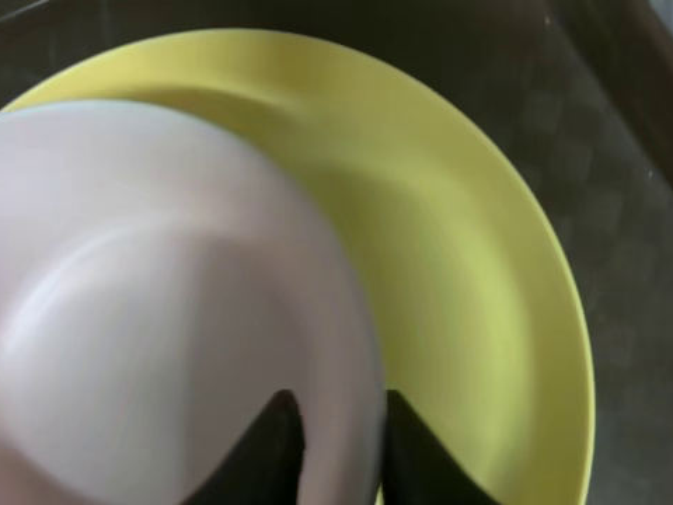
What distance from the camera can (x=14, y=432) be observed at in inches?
4.27

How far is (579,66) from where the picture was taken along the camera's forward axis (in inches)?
5.71

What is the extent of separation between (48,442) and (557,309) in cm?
13.1

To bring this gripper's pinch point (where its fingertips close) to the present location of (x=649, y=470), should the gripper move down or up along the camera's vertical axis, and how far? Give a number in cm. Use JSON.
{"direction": "down", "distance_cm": 2.5}

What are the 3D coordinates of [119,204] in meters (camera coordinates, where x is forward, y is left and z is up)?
(0.109, 0.052, 0.012)

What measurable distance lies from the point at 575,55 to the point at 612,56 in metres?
0.010

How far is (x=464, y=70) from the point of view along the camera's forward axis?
0.147 meters

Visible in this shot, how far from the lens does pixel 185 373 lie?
11.1 centimetres

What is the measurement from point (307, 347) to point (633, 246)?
102 millimetres

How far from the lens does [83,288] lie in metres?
0.114

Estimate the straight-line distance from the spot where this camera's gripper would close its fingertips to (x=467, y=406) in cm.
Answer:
4.9

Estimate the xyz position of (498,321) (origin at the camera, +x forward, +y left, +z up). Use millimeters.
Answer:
(126, -45, -19)

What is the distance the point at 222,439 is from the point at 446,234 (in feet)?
0.264

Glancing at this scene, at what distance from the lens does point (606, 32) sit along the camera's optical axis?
0.140m

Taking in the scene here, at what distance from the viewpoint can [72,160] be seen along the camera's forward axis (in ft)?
0.330

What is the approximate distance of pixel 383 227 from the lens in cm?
13.5

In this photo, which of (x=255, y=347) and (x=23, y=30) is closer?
(x=255, y=347)

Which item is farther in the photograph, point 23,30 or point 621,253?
point 23,30

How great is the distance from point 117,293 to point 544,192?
0.409 feet

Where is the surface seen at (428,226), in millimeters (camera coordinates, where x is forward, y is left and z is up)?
(132, -27, 8)

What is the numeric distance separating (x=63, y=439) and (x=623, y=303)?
0.154m

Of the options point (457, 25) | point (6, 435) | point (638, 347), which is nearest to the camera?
point (6, 435)

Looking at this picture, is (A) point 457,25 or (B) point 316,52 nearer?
(B) point 316,52

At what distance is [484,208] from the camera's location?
126mm

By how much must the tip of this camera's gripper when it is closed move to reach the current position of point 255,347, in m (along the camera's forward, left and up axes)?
(0.014, 0.017, 0.011)

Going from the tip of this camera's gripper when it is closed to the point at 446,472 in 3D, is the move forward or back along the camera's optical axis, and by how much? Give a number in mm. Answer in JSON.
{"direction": "back", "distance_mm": 33}

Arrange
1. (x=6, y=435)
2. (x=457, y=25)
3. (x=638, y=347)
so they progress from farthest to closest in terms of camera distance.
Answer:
(x=457, y=25)
(x=638, y=347)
(x=6, y=435)
